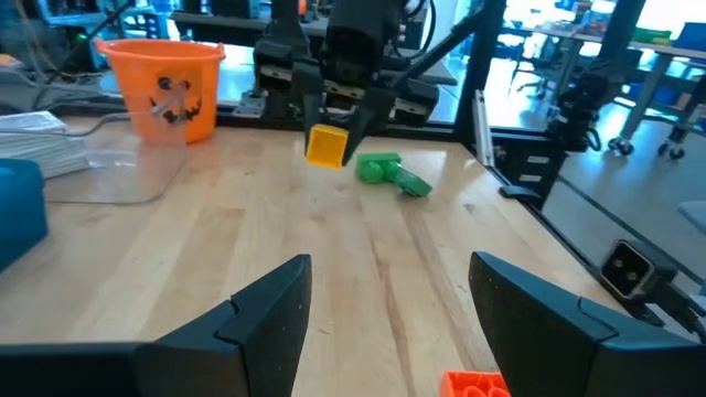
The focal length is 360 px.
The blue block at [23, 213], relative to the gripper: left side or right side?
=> left
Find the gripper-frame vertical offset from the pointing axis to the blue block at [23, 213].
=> down by 5.4 cm
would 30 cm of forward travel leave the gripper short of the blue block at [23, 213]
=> no
